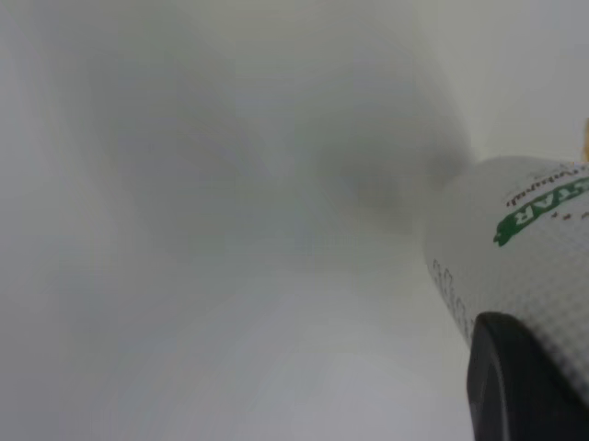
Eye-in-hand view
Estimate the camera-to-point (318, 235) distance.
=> About 0.251 meters.
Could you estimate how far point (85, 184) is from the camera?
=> Looks like 0.230 meters.
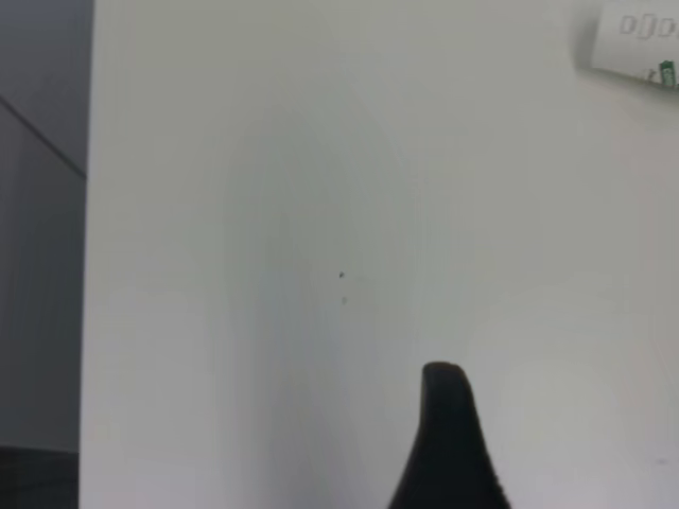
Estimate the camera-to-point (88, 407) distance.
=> About 0.507 meters.
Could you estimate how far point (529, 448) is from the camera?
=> Looks like 0.456 meters.
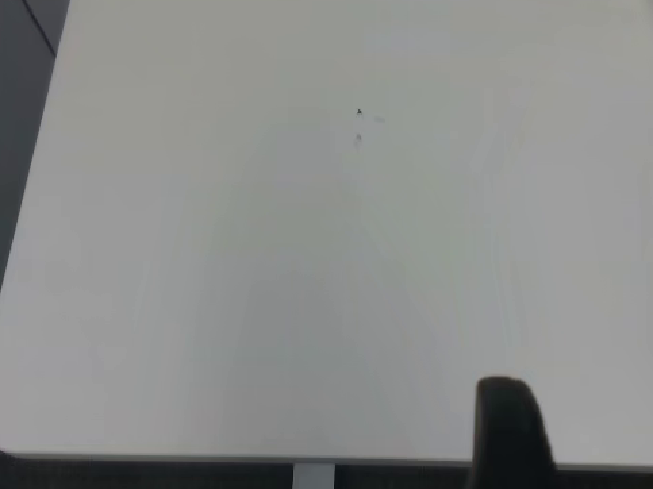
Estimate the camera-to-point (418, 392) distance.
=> About 0.466 meters.
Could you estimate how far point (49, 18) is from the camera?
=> Looks like 1.065 meters.
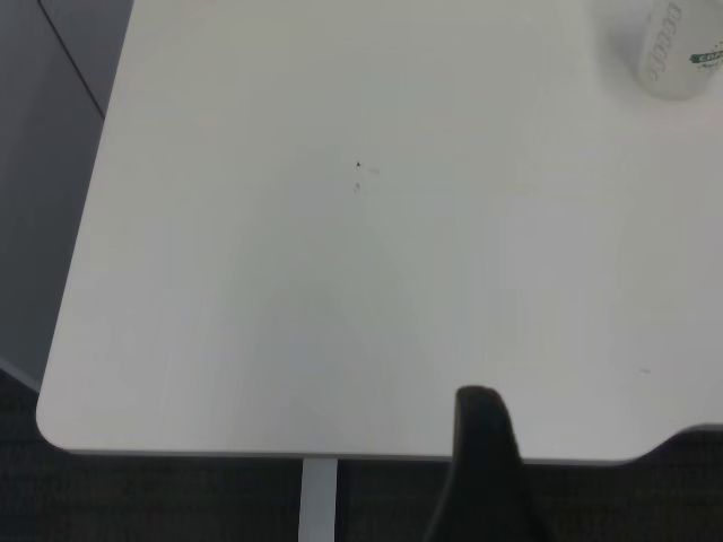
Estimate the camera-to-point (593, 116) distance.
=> About 0.571 meters.
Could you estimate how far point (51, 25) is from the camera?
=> Looks like 0.909 meters.
